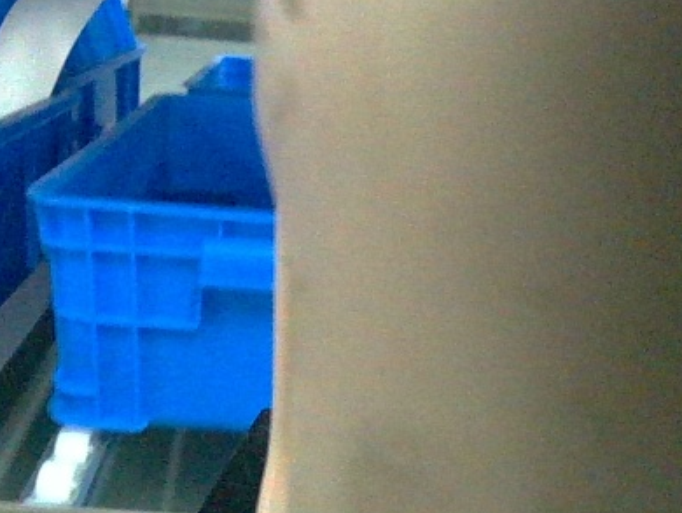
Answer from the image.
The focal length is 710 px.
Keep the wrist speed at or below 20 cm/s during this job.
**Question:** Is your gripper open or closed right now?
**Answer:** I can't tell, because my gripper's fingers can't be clearly made out in this view.

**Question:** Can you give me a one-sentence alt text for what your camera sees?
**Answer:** A blurry view of blue plastic containers, with a large beige surface blocking the right side.

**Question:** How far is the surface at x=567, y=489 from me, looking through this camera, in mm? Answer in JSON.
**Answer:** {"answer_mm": 52}

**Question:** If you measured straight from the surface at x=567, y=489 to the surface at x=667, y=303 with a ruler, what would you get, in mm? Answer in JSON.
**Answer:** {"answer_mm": 15}

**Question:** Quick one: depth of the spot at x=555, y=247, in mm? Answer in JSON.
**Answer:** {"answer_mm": 48}

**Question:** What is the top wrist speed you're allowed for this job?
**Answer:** My wrist speed must not go above 20 cm/s.

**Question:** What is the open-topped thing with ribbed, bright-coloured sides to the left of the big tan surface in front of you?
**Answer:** It's a blue plastic crate.

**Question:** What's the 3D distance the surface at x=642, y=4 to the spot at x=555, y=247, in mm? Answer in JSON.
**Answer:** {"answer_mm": 16}

